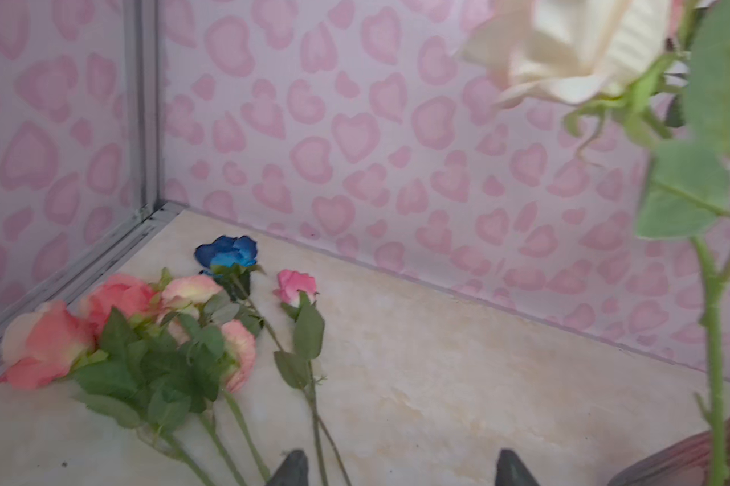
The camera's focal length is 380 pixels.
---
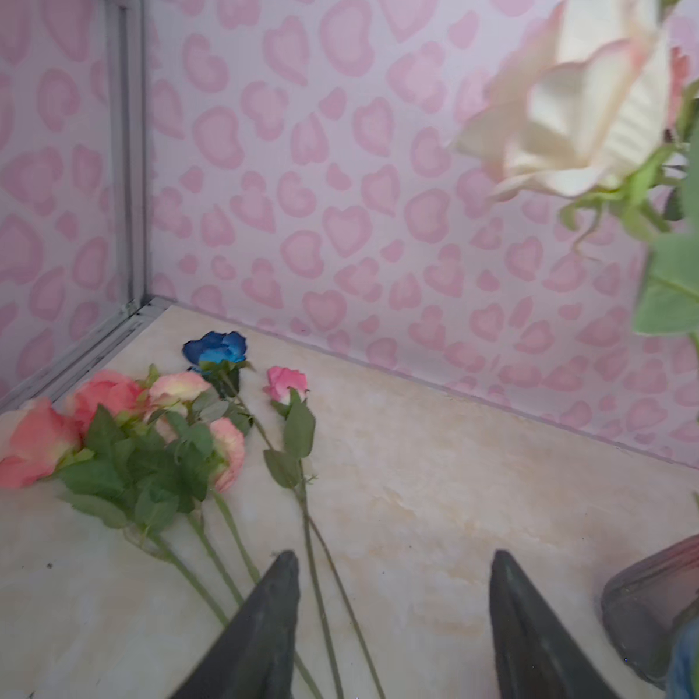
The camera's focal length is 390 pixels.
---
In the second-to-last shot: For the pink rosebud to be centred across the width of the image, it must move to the right.
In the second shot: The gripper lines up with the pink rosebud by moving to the left.
